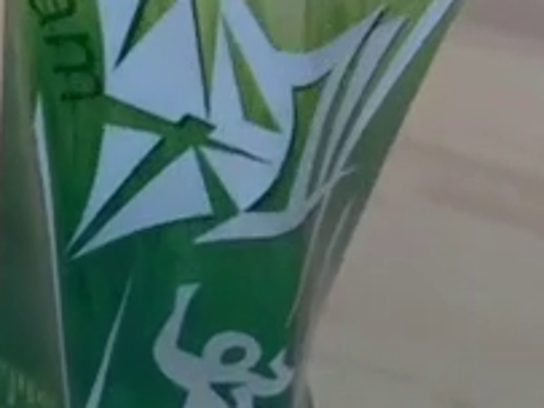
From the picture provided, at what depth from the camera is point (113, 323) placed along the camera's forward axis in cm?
11.8

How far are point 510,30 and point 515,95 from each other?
52mm

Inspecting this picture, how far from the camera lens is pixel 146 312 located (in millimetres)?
117

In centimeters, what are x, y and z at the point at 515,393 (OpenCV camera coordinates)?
(6.5, 5.1, 24.4)

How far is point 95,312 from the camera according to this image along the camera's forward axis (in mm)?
118

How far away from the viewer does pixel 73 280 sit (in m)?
0.116

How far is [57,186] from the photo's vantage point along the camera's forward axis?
0.356 ft

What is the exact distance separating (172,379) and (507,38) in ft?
1.011

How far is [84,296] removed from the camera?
0.117m

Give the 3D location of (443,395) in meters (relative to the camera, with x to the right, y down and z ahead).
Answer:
(0.044, 0.051, 0.237)

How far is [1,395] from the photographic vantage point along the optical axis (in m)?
0.145

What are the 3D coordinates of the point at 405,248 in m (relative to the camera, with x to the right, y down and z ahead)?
(0.041, 0.014, 0.277)

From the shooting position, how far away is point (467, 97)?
1.142 ft

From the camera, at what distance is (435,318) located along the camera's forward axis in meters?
0.258
